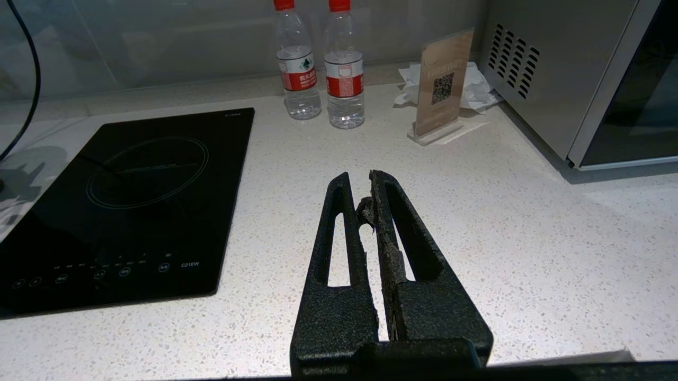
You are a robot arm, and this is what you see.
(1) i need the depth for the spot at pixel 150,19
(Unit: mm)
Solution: 640 mm.
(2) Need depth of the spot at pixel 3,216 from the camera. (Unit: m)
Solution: 0.502 m.
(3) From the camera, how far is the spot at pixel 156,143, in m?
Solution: 0.625 m.
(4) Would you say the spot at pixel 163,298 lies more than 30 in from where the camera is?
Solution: No.
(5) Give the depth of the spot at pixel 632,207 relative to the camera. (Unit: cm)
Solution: 43.5 cm.
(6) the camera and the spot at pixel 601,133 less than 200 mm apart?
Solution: No.
